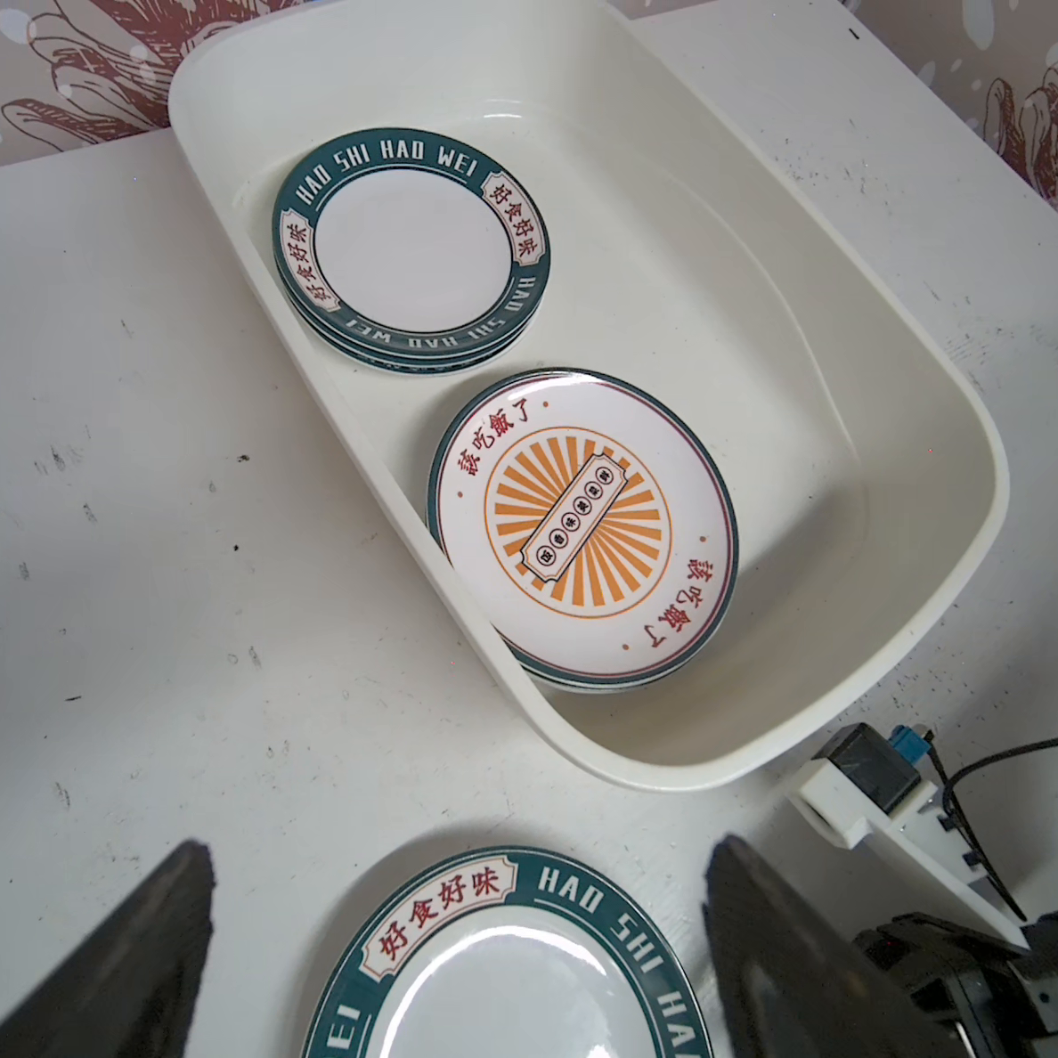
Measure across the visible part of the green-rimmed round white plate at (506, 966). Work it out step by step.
Physical size ≈ 15.1 cm
Edges: (343, 957), (676, 957)
Apparent size = 676 − 343 = 333 px
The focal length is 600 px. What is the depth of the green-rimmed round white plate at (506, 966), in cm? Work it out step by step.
Distance from the camera = focal length × physical size / apparent size = 600 × 15.1 / 333 = 27.2 cm
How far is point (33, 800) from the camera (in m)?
0.27
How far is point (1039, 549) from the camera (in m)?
0.42
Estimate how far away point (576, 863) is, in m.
0.28
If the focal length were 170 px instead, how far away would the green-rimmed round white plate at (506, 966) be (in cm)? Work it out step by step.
Distance from the camera = focal length × physical size / apparent size = 170 × 15.1 / 333 = 7.7 cm
